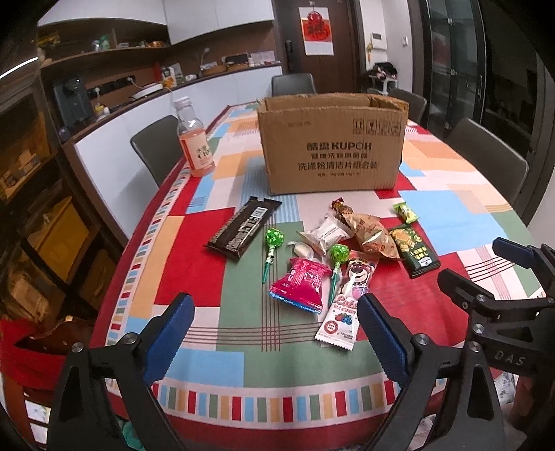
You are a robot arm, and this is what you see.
distance from camera to point (x=256, y=124)? I need it in cm. Reply in plain English. -> Approximately 72.2 centimetres.
distance from camera to point (x=151, y=178)? I need it in cm. Reply in plain English. -> Approximately 109.8 centimetres.
distance from camera to point (x=361, y=269)? I need it in cm. Reply in plain English. -> Approximately 23.3 centimetres.
